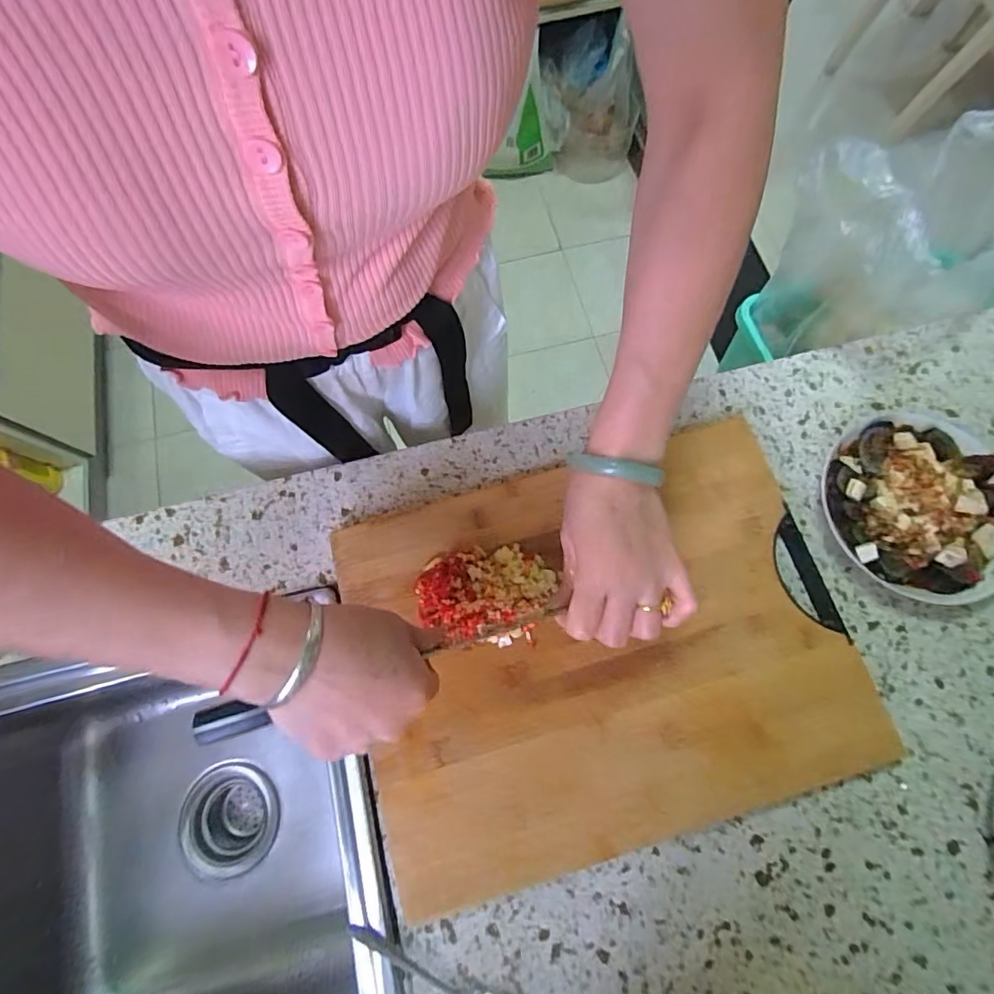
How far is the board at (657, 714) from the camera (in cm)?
43.7
